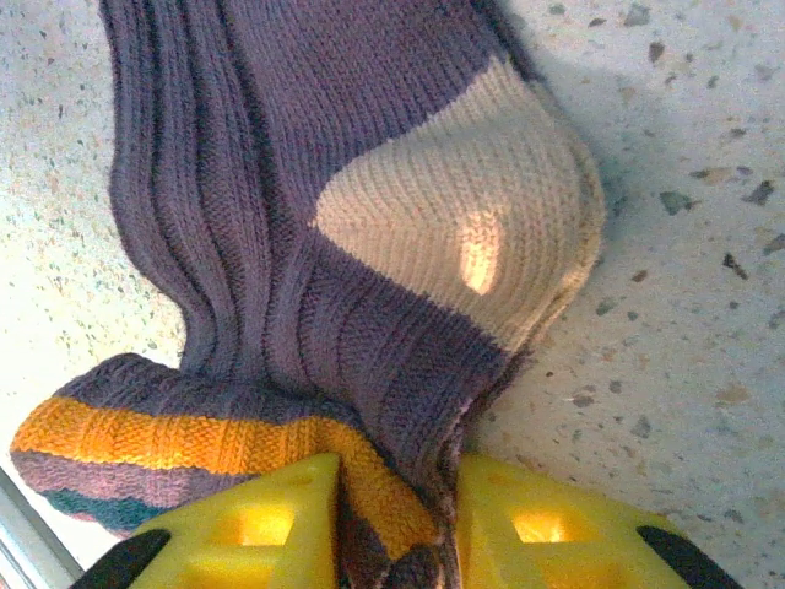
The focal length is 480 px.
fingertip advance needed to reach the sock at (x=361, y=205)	0.5in
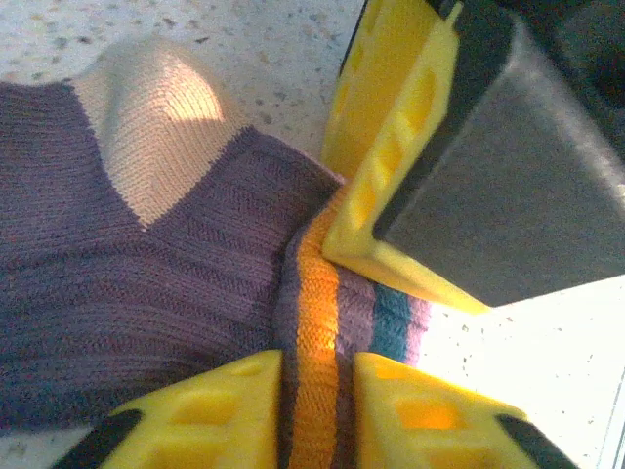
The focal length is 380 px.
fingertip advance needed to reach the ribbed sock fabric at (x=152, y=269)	0.4in
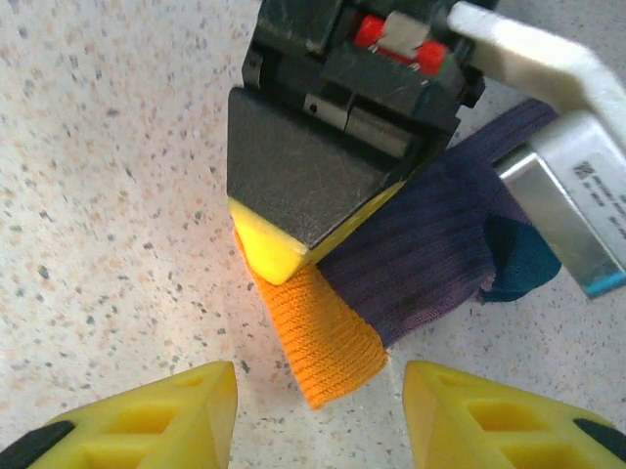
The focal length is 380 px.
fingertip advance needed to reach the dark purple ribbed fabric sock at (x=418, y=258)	3.9in
